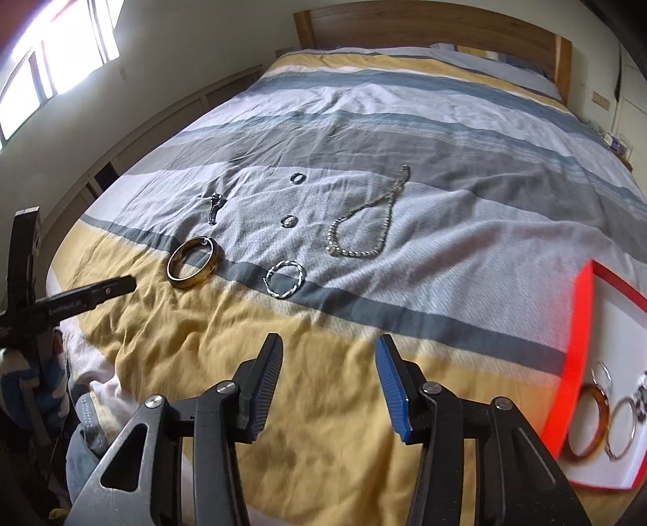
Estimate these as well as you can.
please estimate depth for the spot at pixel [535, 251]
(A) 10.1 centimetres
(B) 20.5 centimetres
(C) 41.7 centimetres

B

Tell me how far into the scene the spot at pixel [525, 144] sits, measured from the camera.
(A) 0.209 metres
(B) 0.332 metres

B

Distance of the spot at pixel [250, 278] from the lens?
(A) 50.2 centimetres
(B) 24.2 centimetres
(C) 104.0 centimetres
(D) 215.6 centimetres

B

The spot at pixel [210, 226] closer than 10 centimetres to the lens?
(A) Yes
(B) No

B

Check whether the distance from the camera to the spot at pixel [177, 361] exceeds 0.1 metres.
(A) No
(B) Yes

B

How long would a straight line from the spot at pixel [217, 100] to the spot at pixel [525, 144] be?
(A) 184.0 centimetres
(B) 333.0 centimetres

A

